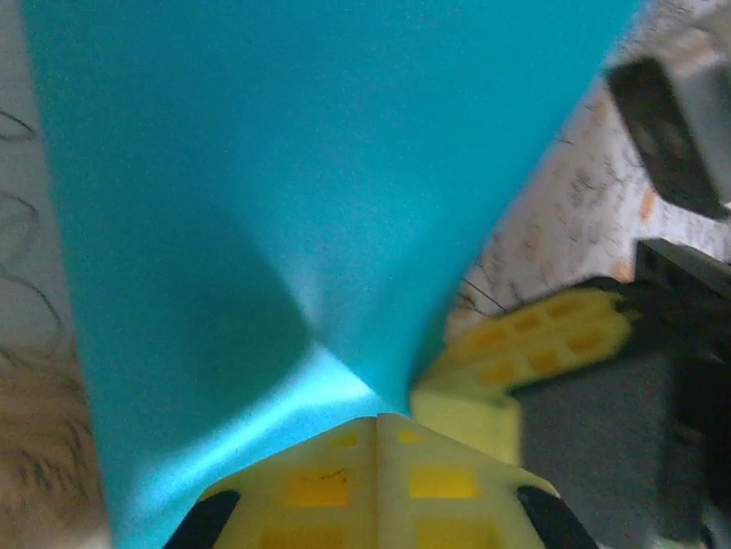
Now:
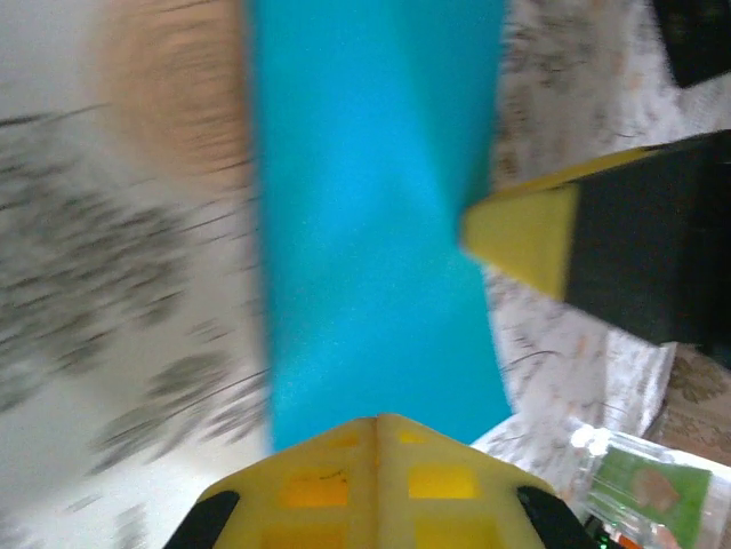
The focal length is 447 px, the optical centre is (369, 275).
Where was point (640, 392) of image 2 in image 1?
hidden
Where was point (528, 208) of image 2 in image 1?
[466, 414]
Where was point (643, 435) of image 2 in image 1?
hidden
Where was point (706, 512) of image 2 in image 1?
out of view
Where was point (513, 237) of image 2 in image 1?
[456, 437]
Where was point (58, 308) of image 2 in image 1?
out of view
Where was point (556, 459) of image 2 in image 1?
hidden
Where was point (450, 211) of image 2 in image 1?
[387, 396]
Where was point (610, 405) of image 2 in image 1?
hidden
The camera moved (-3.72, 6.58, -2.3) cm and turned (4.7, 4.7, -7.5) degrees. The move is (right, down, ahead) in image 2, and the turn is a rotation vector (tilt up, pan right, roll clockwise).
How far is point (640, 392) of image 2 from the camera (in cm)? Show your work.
In image 1: hidden, so can't triangulate
Depth by eye ≈ 46.1 cm
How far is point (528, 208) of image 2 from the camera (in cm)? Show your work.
In image 1: (466, 414)
Lens distortion: small
Without the rotation = (466, 414) rotated by (-4.7, -4.7, 7.5) degrees = (409, 463)
Disparity in y = 463 − 208 = 255 px
Pixels from centre = 463 − 275 = 188 px
Depth = (focal length × move down − pixels from centre × move ahead) ÷ disparity = (447 × 6.58 − 188 × (-2.3)) ÷ 255 = (2941.26 − (-432.4)) ÷ 255 = 3373.66 ÷ 255 = 13.2 cm
